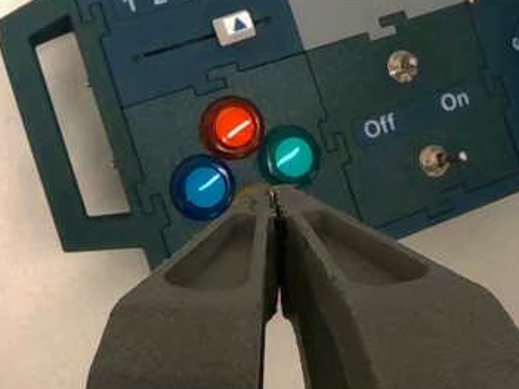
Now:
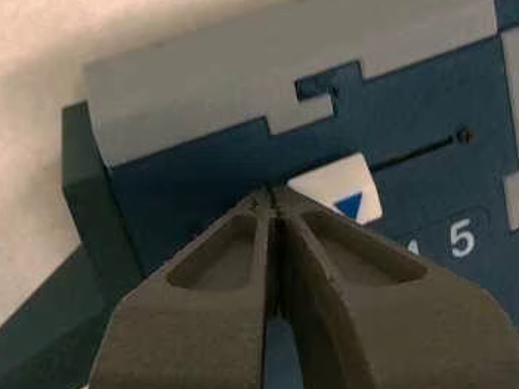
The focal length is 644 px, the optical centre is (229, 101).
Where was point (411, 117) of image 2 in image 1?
out of view
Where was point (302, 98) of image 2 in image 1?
out of view
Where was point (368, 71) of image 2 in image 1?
out of view
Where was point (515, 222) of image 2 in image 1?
out of view
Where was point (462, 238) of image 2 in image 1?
out of view
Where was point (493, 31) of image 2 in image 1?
out of view
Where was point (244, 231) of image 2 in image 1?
on the gripper
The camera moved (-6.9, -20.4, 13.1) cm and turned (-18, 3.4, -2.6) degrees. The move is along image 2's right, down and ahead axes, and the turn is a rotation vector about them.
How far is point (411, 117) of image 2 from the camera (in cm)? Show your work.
In image 1: out of view, so can't triangulate
Estimated depth ≈ 15.5 cm
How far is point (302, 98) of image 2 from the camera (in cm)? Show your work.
In image 1: out of view, so can't triangulate
Estimated depth ≈ 14.7 cm
